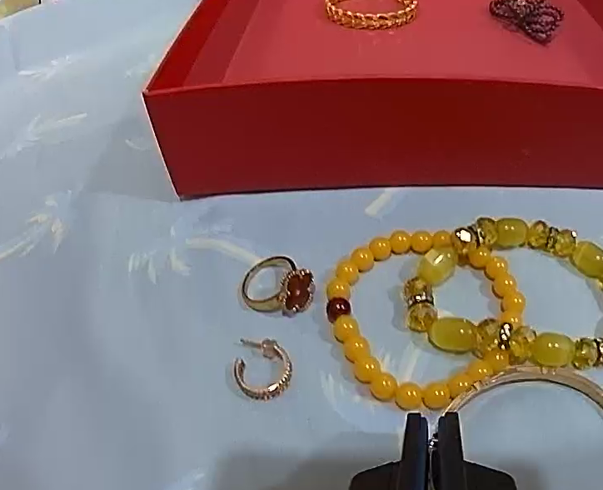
Estimate the real-world distance between the surface at (x=349, y=27) and the surface at (x=291, y=172).
=> 149mm
Is the camera more than 300mm away from the surface at (x=291, y=172)?
=> no
How far does the surface at (x=36, y=99) lie from the point of view of this shot?
=> 296mm
Depth difference? the surface at (x=349, y=27) vs. the surface at (x=580, y=247).
=> 132mm
